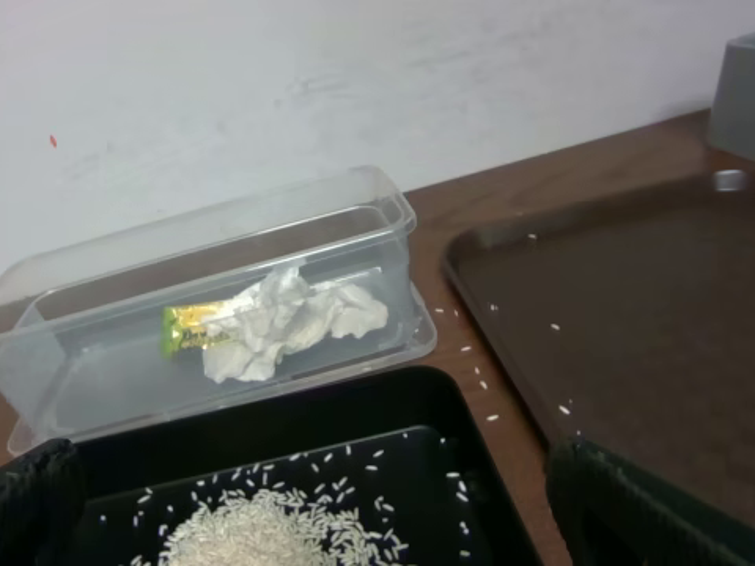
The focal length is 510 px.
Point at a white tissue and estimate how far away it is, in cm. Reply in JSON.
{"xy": [282, 315], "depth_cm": 35.1}
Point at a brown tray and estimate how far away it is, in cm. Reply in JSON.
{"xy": [662, 269], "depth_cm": 37.8}
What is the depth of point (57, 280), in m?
0.441
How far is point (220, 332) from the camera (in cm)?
35.8
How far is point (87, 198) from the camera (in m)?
0.581
